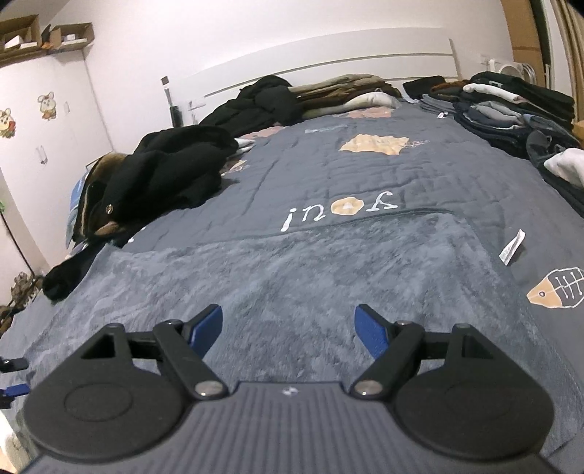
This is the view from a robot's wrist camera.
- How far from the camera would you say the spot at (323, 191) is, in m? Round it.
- 0.53 meters
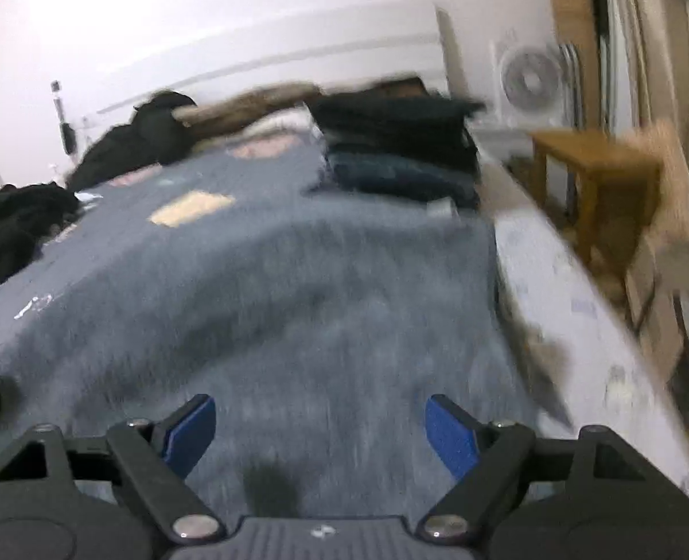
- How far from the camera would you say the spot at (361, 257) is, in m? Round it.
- 0.30 meters
